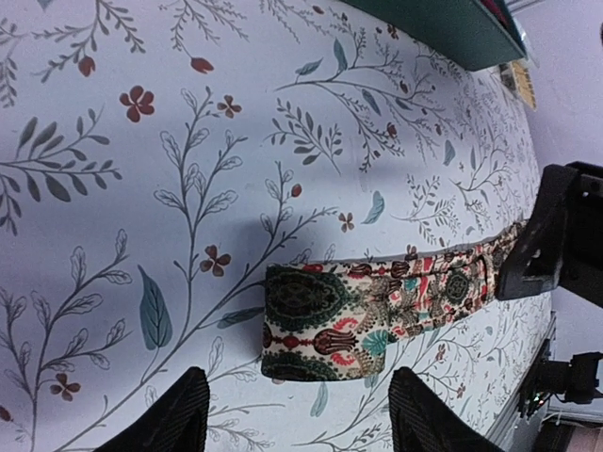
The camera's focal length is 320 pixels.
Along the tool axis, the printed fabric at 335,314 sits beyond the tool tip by 4 centimeters.
